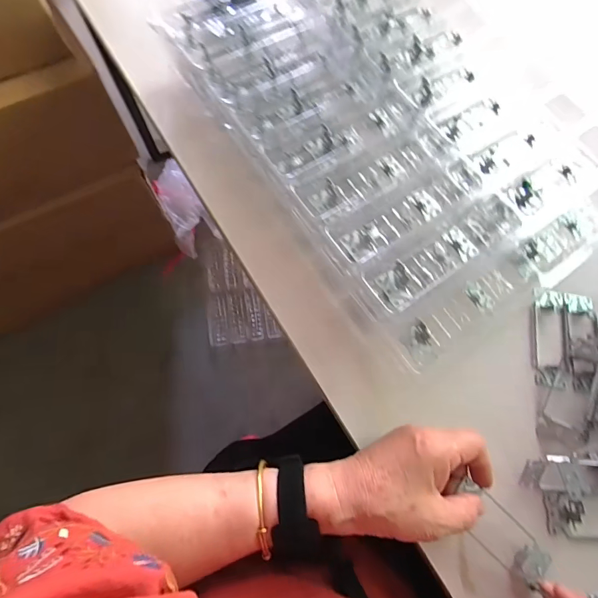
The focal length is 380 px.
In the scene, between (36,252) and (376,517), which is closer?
(376,517)

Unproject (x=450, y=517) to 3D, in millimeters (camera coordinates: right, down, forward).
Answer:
(116, 165, 293)

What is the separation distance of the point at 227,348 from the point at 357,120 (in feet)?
2.693

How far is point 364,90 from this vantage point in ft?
1.306

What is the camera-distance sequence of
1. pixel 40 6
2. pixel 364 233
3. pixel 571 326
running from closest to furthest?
pixel 364 233 < pixel 571 326 < pixel 40 6

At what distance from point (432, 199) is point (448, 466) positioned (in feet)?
0.793

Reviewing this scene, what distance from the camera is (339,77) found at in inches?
15.94

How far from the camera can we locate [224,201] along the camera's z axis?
1.411 feet

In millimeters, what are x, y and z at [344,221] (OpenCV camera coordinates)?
(44, -76, 354)

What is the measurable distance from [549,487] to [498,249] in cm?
22.6

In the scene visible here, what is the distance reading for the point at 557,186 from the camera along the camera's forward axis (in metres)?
0.376

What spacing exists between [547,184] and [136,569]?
48.3 cm

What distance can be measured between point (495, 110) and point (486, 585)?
46.2 centimetres

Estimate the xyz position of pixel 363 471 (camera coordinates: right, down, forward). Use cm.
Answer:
(5.1, 13.3, 30.1)

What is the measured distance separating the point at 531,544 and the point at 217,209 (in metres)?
0.447

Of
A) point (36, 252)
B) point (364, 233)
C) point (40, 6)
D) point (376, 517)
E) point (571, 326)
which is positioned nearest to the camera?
point (376, 517)

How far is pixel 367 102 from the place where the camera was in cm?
39.3

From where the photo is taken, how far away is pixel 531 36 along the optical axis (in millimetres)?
405

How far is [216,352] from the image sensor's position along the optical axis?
1099 millimetres

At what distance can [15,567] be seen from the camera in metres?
0.239

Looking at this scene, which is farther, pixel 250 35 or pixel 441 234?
pixel 250 35

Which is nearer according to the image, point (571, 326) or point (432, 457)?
point (432, 457)

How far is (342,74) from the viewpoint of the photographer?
0.406 metres
